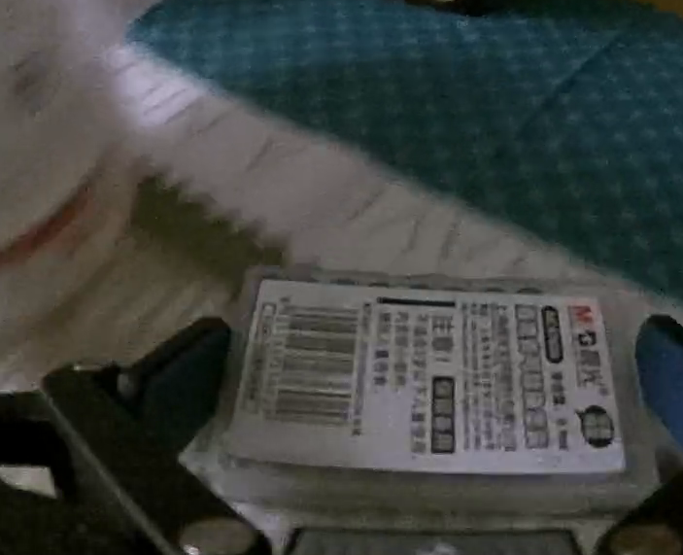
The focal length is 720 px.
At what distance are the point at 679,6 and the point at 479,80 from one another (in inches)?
6.87

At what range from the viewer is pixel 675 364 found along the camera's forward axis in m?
0.109

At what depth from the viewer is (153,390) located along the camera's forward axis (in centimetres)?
10.3

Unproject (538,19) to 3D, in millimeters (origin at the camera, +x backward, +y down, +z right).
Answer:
(-250, -95, 73)

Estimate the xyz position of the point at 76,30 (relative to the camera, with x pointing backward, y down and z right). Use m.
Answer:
(-0.165, -0.058, -0.067)

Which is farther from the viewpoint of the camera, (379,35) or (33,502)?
(379,35)

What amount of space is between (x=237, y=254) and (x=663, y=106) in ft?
0.466

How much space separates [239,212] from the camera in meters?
0.185

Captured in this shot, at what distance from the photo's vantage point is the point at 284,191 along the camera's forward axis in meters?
0.190

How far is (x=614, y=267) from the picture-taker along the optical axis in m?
0.169

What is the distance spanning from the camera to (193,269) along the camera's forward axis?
0.174 m

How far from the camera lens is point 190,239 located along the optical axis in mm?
180

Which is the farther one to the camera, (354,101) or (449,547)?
(354,101)

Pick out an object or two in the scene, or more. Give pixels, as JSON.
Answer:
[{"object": "flat labelled pack", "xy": [427, 386]}]

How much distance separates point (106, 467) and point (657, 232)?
5.96 inches

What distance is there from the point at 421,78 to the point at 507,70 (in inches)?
1.17

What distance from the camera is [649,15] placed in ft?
0.836
